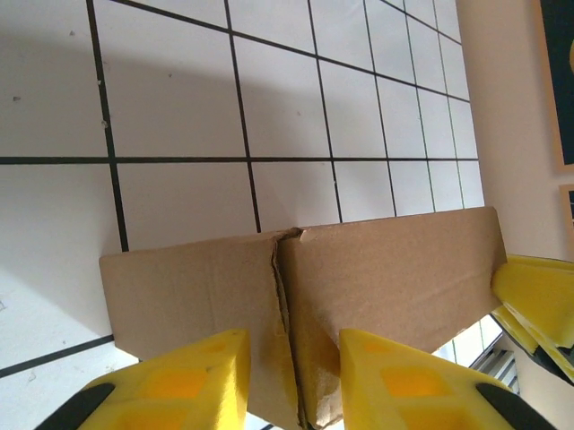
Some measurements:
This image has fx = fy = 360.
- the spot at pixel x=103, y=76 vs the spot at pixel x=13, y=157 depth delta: 0.03 m
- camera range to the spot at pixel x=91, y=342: 0.19 m
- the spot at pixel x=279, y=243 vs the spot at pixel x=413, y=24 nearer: The spot at pixel x=279, y=243
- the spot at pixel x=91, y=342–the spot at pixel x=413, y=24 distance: 0.53 m
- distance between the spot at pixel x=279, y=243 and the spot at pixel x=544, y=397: 0.75 m
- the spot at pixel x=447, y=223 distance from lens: 0.16 m
